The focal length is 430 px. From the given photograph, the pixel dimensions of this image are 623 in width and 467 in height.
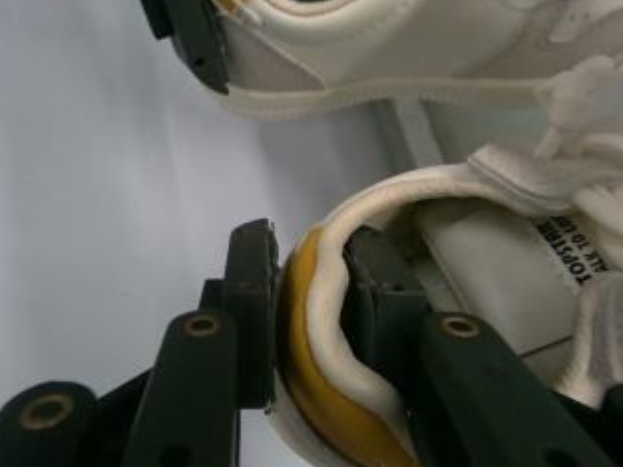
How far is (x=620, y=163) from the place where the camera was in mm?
98

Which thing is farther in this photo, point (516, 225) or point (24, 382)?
point (24, 382)

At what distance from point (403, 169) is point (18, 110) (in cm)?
17.6

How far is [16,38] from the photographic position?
0.191 m

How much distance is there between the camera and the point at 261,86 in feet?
0.393

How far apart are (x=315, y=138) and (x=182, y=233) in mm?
75

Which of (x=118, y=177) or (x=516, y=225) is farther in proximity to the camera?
(x=118, y=177)

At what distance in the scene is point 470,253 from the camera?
4.05 inches

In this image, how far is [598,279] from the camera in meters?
0.093

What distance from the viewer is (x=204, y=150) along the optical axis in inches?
7.50

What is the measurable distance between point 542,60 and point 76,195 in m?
0.172

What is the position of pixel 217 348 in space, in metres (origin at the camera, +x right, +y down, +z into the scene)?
(-0.014, 0.017, 0.064)

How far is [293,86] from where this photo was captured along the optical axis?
0.119m

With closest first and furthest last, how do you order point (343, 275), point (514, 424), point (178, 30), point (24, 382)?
point (514, 424) < point (343, 275) < point (178, 30) < point (24, 382)

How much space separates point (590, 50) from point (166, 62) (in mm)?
166

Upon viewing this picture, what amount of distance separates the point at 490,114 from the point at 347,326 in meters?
0.169

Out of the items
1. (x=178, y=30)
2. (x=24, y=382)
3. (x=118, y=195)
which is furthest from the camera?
(x=118, y=195)

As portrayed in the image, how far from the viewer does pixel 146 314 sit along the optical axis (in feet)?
0.547

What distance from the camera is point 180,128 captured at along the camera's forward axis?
0.628 feet

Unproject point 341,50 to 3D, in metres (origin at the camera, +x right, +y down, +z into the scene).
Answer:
(0.007, -0.045, 0.108)

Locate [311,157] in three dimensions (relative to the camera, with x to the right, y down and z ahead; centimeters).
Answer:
(0.0, -3.4, 19.8)

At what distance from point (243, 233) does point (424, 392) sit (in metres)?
0.050

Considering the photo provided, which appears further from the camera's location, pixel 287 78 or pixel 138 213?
pixel 138 213
